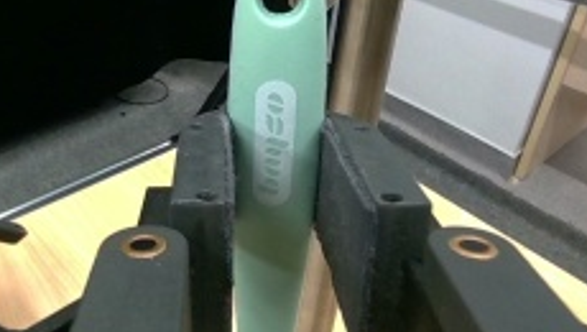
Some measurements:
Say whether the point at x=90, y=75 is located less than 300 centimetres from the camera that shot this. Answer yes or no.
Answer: yes
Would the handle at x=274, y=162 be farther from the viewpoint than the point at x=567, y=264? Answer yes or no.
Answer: no
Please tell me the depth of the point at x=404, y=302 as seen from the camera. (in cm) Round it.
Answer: 8 centimetres
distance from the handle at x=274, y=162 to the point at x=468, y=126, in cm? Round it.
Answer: 172 centimetres
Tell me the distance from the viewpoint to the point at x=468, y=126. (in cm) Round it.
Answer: 174 centimetres
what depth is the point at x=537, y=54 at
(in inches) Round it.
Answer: 59 inches
